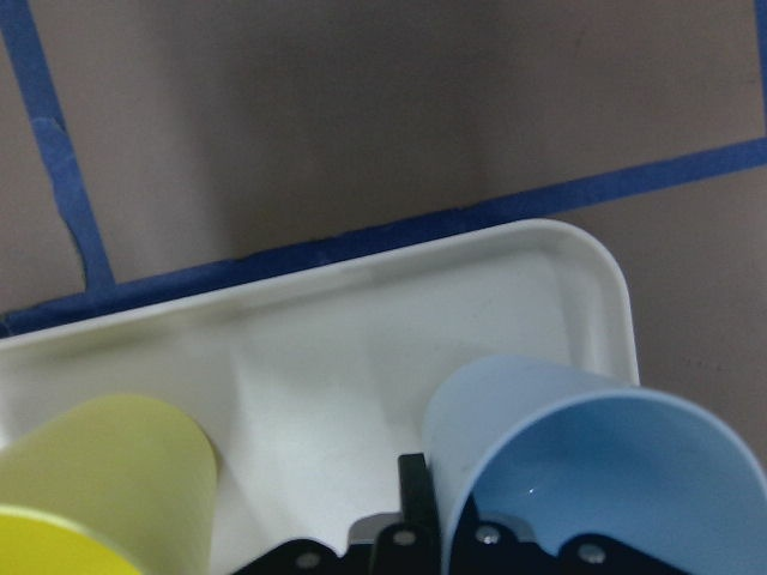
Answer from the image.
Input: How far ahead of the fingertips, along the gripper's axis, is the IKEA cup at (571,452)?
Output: 3.0cm from the fingertips.
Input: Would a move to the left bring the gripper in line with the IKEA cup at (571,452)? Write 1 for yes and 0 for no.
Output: 0
